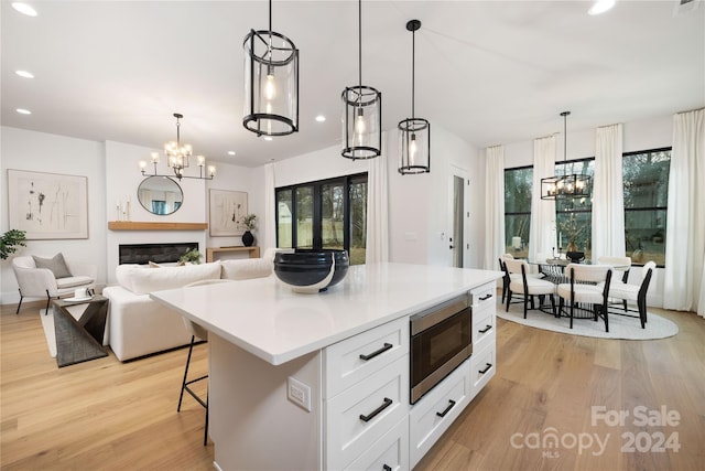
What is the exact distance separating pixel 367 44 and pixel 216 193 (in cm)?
567

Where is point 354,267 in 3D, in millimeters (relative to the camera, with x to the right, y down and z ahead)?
(15, 285, 2693)

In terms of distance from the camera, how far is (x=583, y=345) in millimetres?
3115

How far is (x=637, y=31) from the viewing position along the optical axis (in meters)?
2.49

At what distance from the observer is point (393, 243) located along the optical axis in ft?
16.2

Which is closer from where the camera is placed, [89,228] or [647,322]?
[647,322]

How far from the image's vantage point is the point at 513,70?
3088mm

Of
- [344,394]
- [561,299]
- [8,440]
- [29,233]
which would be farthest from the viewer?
[29,233]

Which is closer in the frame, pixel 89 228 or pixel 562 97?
pixel 562 97

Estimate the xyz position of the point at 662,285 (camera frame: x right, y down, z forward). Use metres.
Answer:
(4.63, 0.74, 4.51)

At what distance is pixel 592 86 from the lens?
3.43m

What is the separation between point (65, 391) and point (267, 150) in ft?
15.9

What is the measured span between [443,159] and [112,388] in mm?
4794

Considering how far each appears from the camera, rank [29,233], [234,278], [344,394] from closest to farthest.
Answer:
1. [344,394]
2. [234,278]
3. [29,233]

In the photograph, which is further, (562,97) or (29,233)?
(29,233)

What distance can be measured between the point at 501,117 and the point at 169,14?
13.6ft

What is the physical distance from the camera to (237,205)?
7547mm

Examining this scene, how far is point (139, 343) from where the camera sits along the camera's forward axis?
2.78 m

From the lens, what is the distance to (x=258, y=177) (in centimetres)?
774

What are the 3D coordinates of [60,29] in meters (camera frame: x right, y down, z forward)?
(-2.37, -1.67, 2.45)

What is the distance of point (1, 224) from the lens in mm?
4711

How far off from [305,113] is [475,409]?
3.85 meters

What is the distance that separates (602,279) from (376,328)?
357 centimetres
